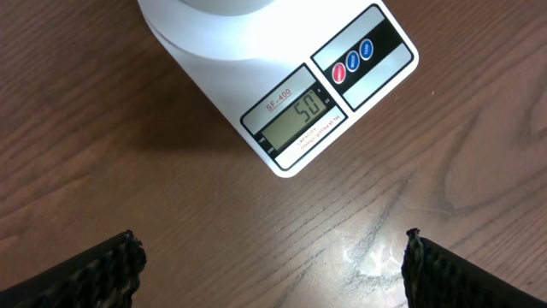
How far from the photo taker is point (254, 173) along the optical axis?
0.769ft

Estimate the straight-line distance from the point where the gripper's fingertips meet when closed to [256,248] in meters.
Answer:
0.147

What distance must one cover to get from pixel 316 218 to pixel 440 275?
0.158 m

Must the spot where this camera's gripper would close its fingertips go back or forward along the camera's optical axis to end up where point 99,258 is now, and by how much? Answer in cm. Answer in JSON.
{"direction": "back", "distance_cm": 2.0}

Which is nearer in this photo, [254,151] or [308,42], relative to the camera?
[308,42]

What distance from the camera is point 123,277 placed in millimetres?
87

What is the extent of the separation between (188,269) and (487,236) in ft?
0.854

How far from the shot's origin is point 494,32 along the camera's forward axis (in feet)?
0.787

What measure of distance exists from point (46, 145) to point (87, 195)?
5.4cm

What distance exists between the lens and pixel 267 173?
0.235 metres

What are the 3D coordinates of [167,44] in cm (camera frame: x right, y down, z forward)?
(-8.2, -8.2, 20.8)

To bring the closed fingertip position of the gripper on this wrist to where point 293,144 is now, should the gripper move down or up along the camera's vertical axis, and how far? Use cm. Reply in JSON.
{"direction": "up", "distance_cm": 4.2}

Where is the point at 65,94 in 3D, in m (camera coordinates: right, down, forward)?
(-0.176, -0.050, 0.230)

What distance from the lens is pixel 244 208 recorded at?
0.234 meters

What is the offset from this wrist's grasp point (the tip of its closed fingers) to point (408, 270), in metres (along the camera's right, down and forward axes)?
(0.048, 0.007, 0.002)

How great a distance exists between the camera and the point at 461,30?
0.784 ft

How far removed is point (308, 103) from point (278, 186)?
0.072 meters

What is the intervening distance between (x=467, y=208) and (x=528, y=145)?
3.05 inches

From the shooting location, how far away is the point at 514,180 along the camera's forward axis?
24.1 centimetres

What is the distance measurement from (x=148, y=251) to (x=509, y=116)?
13.08 inches

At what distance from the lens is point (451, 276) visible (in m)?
0.074

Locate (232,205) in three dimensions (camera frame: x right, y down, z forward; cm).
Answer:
(-3.7, 4.3, 23.4)

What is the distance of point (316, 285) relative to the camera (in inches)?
9.27

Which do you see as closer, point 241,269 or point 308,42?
point 308,42

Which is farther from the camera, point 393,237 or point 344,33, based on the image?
point 393,237
